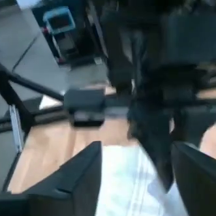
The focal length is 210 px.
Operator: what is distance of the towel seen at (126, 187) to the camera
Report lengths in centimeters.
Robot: 49.7 centimeters.
